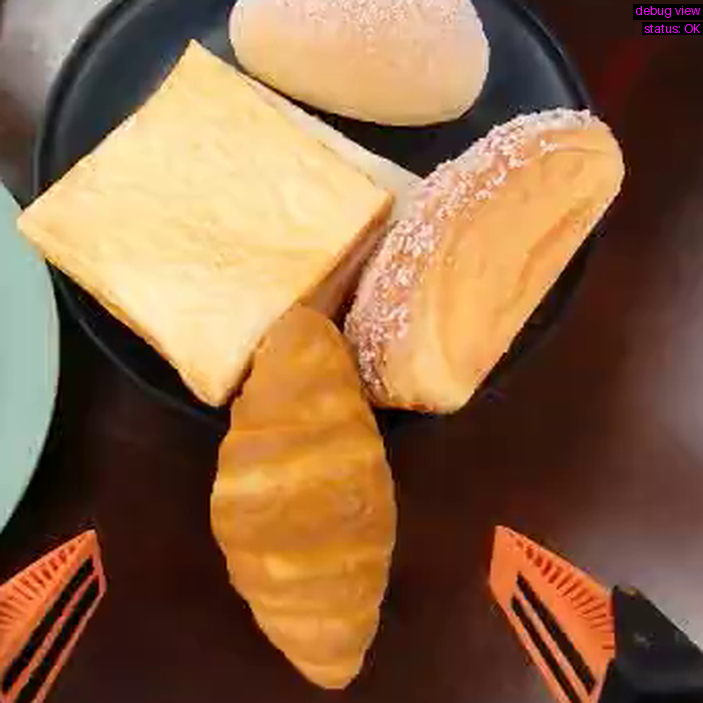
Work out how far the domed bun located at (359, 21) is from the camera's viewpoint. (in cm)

19.4

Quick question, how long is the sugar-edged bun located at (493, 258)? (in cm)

13.2

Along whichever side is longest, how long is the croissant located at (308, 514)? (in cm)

14.0

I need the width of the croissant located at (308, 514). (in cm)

6.5

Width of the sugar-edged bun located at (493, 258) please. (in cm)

6.1

